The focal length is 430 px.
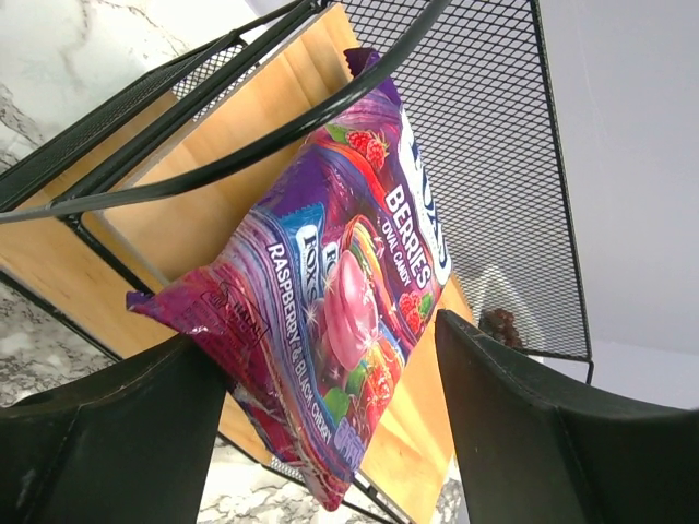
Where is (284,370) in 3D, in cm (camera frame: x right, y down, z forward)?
(-2.0, 3.0, 12.3)

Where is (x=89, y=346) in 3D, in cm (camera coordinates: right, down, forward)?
(-16.8, 5.1, 27.1)

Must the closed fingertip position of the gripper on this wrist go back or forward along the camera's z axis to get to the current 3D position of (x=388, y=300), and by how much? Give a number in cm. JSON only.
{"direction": "forward", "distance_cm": 2.5}

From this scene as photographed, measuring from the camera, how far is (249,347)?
0.11 meters

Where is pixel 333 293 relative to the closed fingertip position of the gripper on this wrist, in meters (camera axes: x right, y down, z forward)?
(0.000, -0.010, -0.010)

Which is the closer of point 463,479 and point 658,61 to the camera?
point 463,479

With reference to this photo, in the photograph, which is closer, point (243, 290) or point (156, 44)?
point (243, 290)

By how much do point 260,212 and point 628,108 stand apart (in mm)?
347

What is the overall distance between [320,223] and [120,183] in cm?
6.2

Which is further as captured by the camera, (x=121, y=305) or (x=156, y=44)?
(x=156, y=44)

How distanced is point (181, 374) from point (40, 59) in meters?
0.24

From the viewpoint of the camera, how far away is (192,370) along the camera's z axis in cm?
11.3

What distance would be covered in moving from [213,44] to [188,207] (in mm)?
154

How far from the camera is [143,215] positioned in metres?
0.13

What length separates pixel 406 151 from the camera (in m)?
0.18

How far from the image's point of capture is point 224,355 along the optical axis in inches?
4.40

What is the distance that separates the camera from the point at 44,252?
237mm

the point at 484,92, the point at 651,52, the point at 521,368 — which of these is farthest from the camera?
the point at 651,52

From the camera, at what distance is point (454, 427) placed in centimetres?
12.8

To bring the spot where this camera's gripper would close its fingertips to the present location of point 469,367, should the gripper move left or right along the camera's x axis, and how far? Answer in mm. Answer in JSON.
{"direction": "right", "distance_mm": 37}

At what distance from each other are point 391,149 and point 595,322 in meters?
0.72

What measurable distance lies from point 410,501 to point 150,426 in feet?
0.73

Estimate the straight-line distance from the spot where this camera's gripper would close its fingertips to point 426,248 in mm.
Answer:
68

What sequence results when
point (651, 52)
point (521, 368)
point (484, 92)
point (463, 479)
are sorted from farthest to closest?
point (651, 52) > point (484, 92) > point (463, 479) > point (521, 368)

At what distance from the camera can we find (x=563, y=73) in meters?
0.33

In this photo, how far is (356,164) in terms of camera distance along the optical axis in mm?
148

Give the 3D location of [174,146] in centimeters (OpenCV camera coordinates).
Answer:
(-5.7, -3.9, 13.7)
